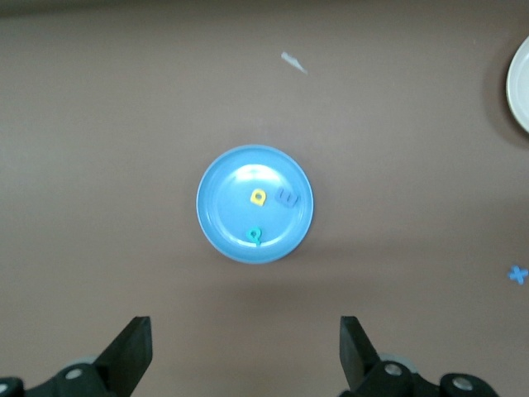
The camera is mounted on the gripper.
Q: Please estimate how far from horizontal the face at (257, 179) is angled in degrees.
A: 1
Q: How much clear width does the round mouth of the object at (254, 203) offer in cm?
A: 18.6
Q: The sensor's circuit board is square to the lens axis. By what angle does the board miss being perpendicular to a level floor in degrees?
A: 84
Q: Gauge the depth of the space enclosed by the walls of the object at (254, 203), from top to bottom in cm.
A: 1.8
